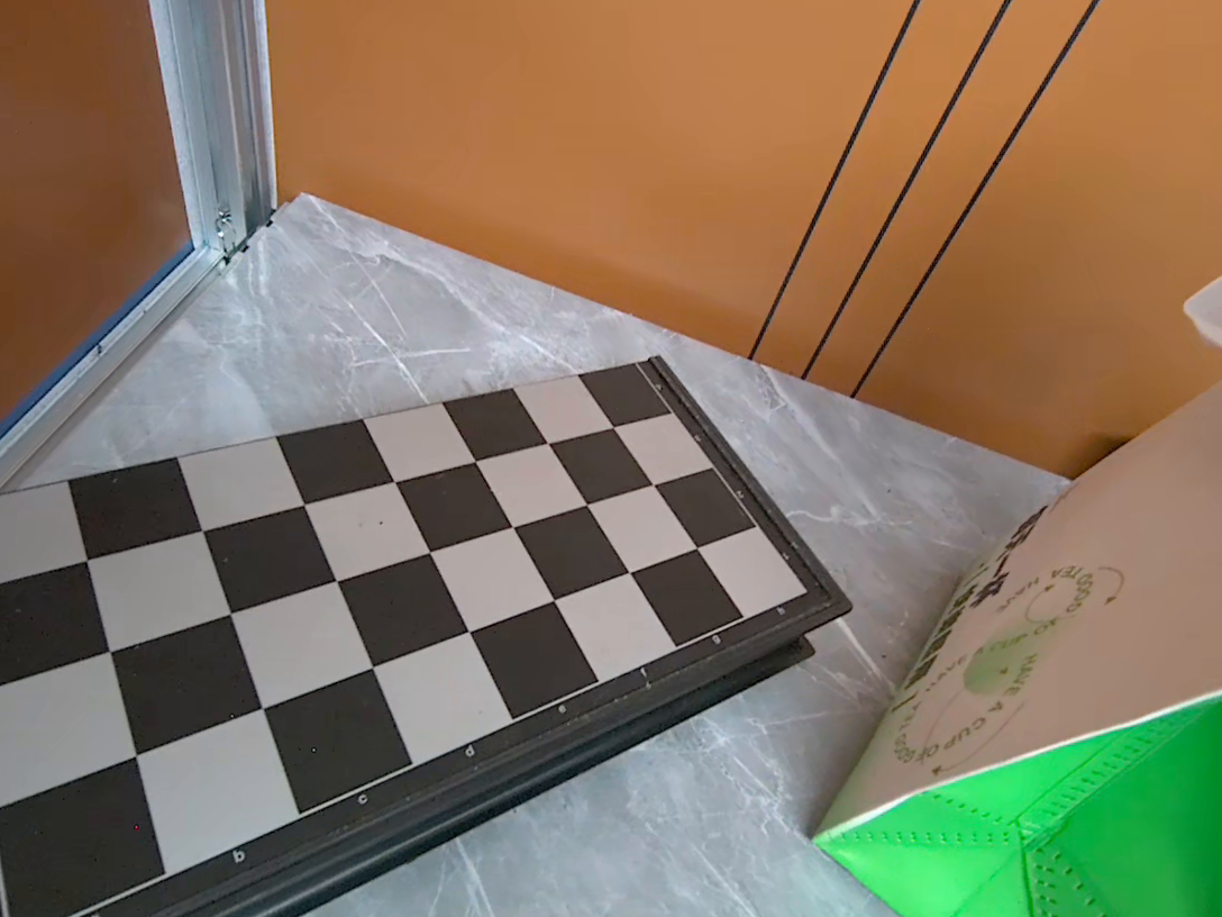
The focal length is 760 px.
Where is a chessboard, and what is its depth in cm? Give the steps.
Pixel: (343, 624)
Edge pixels: (208, 452), (411, 856)
Apparent size = sqrt((411 - 208)^2 + (856 - 452)^2) = 452 px
Real size ≈ 15.9 cm
Distance from the camera = focal length * real size / apparent size = 760 * 15.9 / 452 = 26.7 cm
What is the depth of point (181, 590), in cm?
25.4
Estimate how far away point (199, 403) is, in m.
0.35
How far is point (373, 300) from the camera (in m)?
0.42
